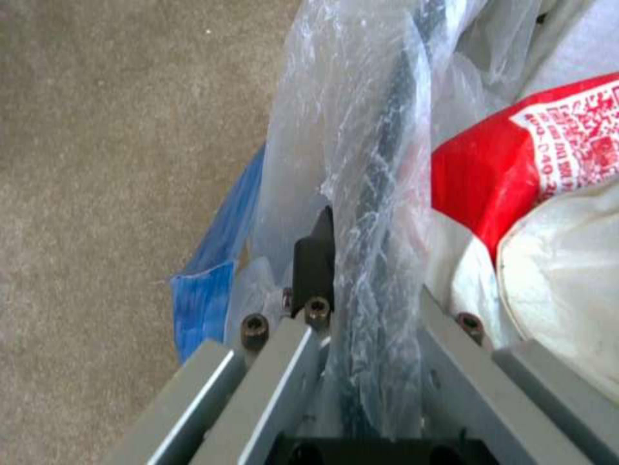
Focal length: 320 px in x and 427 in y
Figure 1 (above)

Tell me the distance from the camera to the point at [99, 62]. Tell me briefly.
About 38.8 cm.
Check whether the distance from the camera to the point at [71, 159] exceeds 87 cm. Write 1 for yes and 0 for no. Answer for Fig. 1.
0
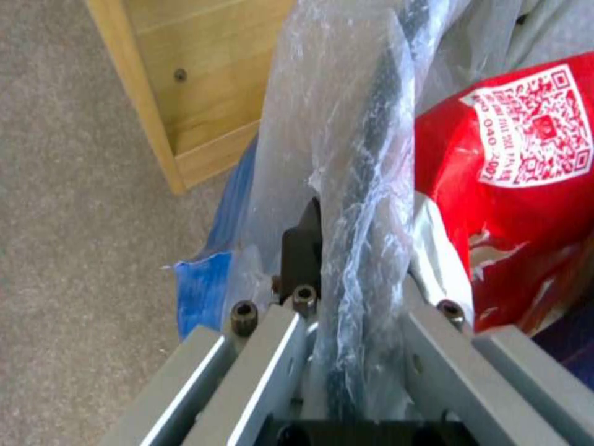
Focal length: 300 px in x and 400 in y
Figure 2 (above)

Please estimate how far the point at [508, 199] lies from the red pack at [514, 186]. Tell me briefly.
About 0.4 cm apart.
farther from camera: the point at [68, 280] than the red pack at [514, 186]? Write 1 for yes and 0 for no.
1
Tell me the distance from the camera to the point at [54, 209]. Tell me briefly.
About 36.6 cm.
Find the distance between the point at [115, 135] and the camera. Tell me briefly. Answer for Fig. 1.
Looks like 38.3 cm.
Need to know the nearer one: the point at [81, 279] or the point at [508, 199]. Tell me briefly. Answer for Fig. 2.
Looks like the point at [508, 199].
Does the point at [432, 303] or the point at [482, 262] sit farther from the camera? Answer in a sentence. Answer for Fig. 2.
The point at [482, 262] lies farther out.
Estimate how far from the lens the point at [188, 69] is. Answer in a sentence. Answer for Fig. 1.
It's roughly 41.7 cm from the lens.
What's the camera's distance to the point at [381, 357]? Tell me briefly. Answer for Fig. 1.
Close to 9.1 cm.
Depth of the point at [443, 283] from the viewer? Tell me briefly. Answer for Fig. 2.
Roughly 10.3 cm from the viewpoint.
